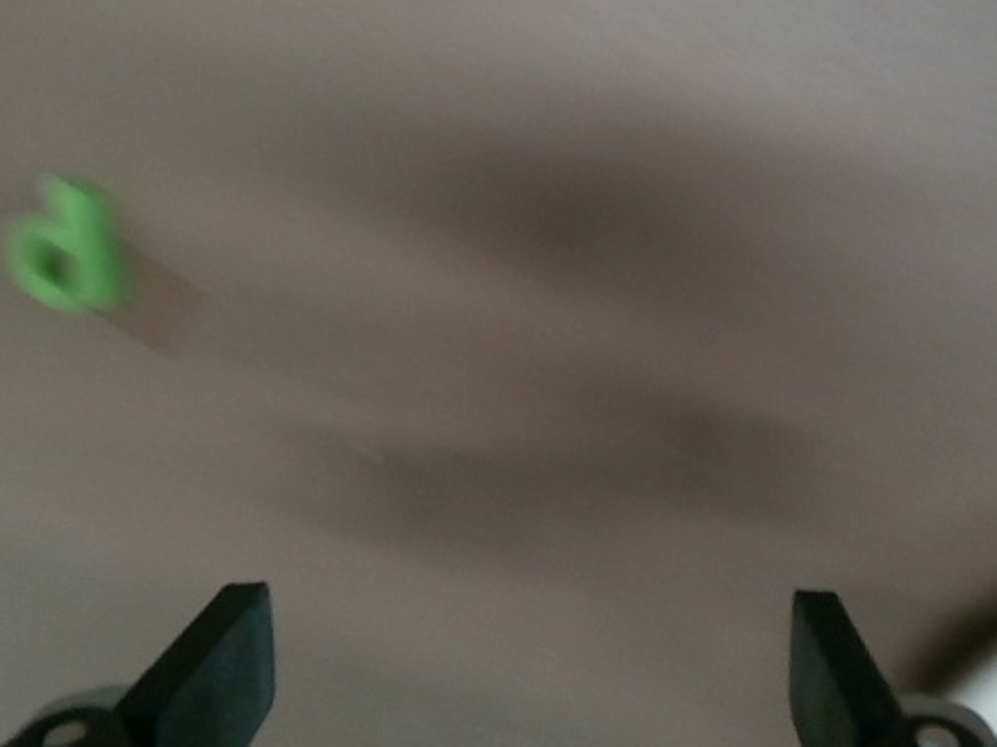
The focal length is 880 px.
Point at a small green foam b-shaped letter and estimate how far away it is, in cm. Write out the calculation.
Position in the image: (62, 253)
Opposite edges: (5, 243), (119, 243)
Size in the image = 119 - 5 = 114 px
Actual size ~ 3.2 cm
Depth = focal length * actual size / size in the image = 880 * 3.2 / 114 = 24.7 cm
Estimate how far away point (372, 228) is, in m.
0.228
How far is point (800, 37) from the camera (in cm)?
20.6
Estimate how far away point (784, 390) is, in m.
0.227
